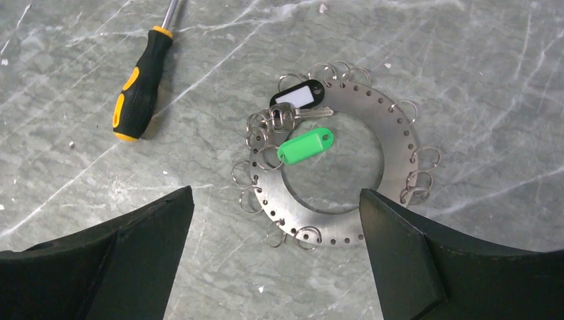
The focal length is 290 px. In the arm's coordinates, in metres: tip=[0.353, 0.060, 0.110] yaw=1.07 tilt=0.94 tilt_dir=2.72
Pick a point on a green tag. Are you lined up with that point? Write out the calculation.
Green tag: pixel (308, 145)
Where the gripper would land, going straight down: (294, 188)
Offset right in the image: about 0.013 m
Offset up in the image: about 0.036 m
Image right, in the arm's axes = (cos(yaw), sin(yaw)) = (cos(1.07), sin(1.07)) = (0.480, 0.877)
Image up, in the arm's axes = (-sin(yaw), cos(yaw)) = (-0.877, 0.480)
Move = offset right * image right + offset up * image up = 0.013 * (0.480, 0.877) + 0.036 * (-0.877, 0.480) = (-0.025, 0.029) m
New position = tip + move = (0.353, 0.060) + (-0.025, 0.029) = (0.328, 0.089) m
Distance to move = sqrt((-0.025)^2 + 0.029^2) = 0.038 m
Lined up (within 0.02 m)? 0.038 >= 0.02, so no
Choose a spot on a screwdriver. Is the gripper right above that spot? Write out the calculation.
Screwdriver: pixel (136, 103)
Where the gripper would land, going straight down: (294, 188)
Offset right in the image: about -0.130 m
Offset up in the image: about 0.070 m
Image right, in the arm's axes = (cos(yaw), sin(yaw)) = (cos(1.07), sin(1.07)) = (0.480, 0.877)
Image up, in the arm's axes = (-sin(yaw), cos(yaw)) = (-0.877, 0.480)
Move = offset right * image right + offset up * image up = -0.130 * (0.480, 0.877) + 0.070 * (-0.877, 0.480) = (-0.124, -0.080) m
New position = tip + move = (0.353, 0.060) + (-0.124, -0.080) = (0.229, -0.020) m
Distance to move = sqrt((-0.124)^2 + (-0.080)^2) = 0.148 m
Lined up (within 0.02 m)? 0.148 >= 0.02, so no
